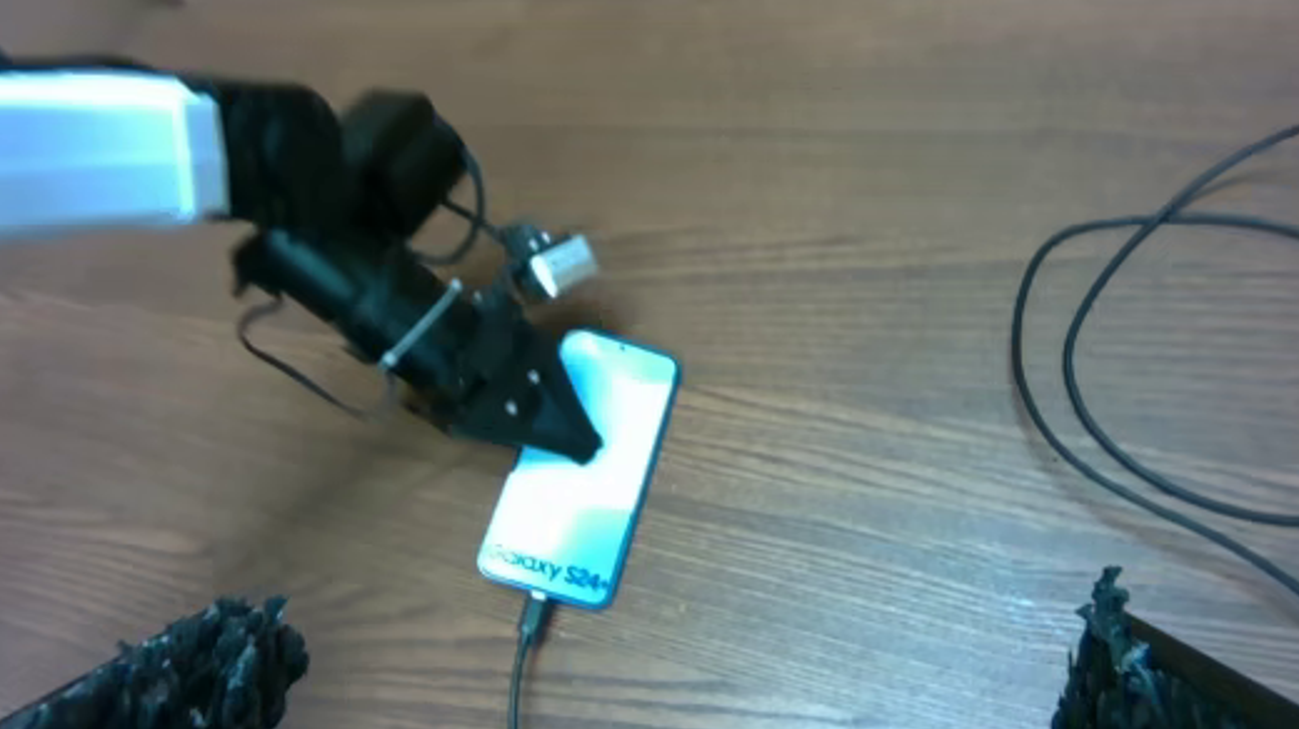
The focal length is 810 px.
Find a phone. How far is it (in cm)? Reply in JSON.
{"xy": [555, 545], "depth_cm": 45.8}
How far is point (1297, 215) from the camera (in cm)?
46.3
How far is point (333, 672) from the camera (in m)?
0.474
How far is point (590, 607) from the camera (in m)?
0.451
